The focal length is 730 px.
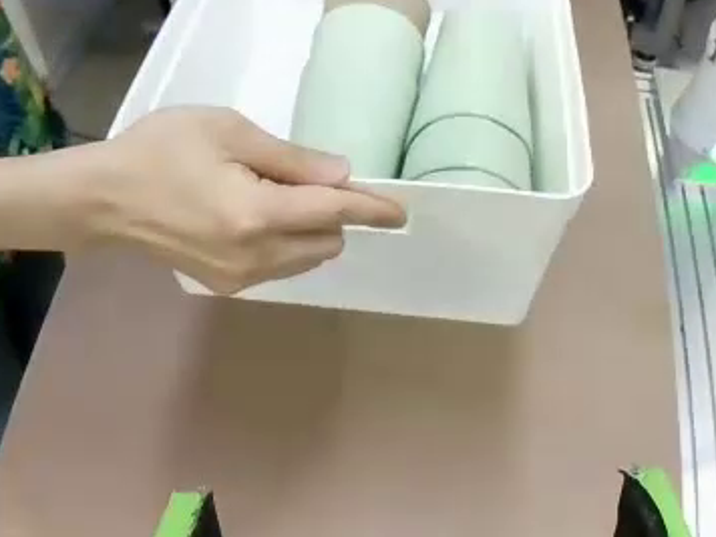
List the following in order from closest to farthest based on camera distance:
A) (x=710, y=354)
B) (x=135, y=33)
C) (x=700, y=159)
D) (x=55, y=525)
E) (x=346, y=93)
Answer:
(x=346, y=93) < (x=55, y=525) < (x=710, y=354) < (x=700, y=159) < (x=135, y=33)

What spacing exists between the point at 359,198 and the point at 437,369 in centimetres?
32.6

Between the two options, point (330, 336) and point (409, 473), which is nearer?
point (409, 473)

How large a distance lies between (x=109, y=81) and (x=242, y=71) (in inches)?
72.03

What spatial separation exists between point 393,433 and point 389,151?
0.847 feet

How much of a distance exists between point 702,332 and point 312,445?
509mm

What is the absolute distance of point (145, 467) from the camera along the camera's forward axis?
584mm

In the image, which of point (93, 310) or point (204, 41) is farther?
point (93, 310)

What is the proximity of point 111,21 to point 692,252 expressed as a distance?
7.130 feet

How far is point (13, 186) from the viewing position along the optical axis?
0.328m

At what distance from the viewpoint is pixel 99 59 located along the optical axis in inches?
89.28

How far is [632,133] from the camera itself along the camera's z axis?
2.651 ft

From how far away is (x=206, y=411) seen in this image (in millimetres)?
614

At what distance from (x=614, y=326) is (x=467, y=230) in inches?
13.27

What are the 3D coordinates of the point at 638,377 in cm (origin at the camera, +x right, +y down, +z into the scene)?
(25.7, 9.8, 63.0)

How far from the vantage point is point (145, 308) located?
674mm

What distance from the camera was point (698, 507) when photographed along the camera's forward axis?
2.273ft

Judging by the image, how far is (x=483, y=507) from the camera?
566mm

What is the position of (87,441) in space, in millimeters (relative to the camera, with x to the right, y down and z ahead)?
(-236, 150, 595)

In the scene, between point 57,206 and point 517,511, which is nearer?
point 57,206

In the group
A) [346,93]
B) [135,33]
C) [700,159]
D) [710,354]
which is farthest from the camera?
[135,33]

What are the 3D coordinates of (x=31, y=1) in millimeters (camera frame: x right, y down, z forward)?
(-1002, -828, 1993)

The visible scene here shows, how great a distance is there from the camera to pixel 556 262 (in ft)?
2.308
